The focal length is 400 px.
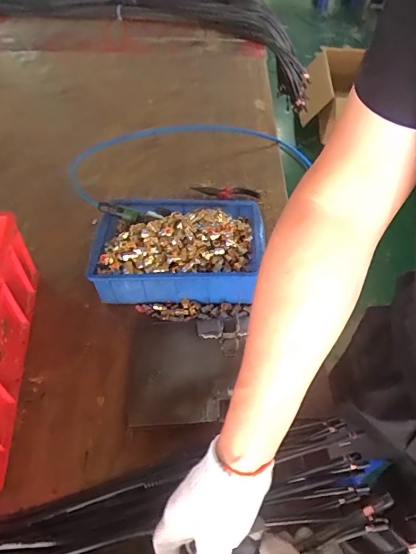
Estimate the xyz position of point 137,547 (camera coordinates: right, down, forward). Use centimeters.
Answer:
(-7.8, 30.1, 44.2)

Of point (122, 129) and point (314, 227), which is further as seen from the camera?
point (122, 129)

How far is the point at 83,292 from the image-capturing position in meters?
0.746

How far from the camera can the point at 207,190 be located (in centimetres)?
91.1

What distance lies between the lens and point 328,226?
33.7cm

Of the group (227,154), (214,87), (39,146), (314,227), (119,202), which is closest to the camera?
(314,227)

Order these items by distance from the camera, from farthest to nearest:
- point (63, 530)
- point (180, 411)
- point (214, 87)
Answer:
point (214, 87), point (180, 411), point (63, 530)

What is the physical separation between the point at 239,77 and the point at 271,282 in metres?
1.235

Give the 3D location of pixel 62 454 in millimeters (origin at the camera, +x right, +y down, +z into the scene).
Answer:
(-203, 248, 556)

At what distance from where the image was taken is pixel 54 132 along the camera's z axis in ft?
3.779

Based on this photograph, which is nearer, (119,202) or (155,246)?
(155,246)

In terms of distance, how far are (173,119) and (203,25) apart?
0.657 meters

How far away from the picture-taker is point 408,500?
1.706 ft

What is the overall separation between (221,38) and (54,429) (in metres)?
1.535

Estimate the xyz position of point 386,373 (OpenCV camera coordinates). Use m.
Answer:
(0.245, 0.133, 0.548)

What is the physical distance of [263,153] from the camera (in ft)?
3.405

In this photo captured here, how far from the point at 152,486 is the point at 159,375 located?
0.541 feet

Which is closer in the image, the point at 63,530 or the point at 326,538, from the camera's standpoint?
the point at 326,538

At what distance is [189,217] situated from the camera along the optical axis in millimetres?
717

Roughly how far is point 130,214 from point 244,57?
3.403 ft

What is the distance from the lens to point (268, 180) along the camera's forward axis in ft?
3.127

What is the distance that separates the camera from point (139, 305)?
710 millimetres

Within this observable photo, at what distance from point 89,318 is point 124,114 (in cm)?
77.4
